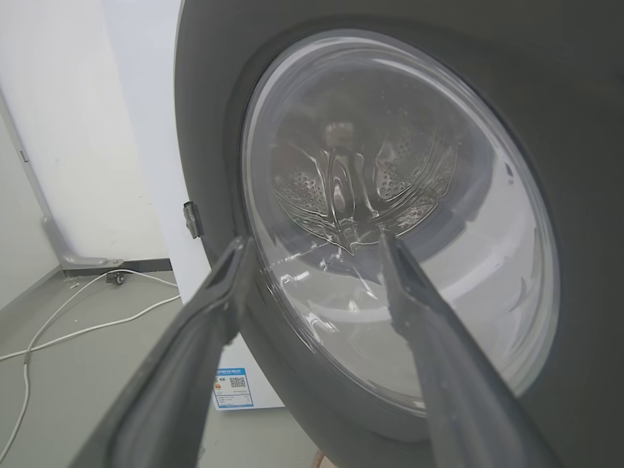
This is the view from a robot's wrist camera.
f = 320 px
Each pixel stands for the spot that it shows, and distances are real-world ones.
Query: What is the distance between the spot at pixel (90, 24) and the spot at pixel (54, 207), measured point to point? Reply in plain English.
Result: A string stretched from the spot at pixel (90, 24) to the spot at pixel (54, 207) would measure 59.8 cm.
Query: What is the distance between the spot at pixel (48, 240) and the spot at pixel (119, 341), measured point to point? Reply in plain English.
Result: A string stretched from the spot at pixel (48, 240) to the spot at pixel (119, 341) would measure 51.9 cm.
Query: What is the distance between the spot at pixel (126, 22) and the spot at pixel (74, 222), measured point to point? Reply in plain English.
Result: A string stretched from the spot at pixel (126, 22) to the spot at pixel (74, 222) would measure 98.4 cm.
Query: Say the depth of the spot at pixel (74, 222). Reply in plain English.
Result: Judging by eye, the spot at pixel (74, 222) is 109.8 cm from the camera.
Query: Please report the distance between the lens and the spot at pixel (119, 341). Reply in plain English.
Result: The camera's distance to the spot at pixel (119, 341) comes out to 88.2 cm.
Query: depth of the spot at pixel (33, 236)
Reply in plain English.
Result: The spot at pixel (33, 236) sits 104.1 cm from the camera.
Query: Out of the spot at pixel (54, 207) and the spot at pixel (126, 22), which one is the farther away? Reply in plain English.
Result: Of the spot at pixel (54, 207) and the spot at pixel (126, 22), the one farther from the camera is the spot at pixel (54, 207).
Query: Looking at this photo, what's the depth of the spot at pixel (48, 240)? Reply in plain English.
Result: The photo places the spot at pixel (48, 240) at a depth of 110.3 cm.
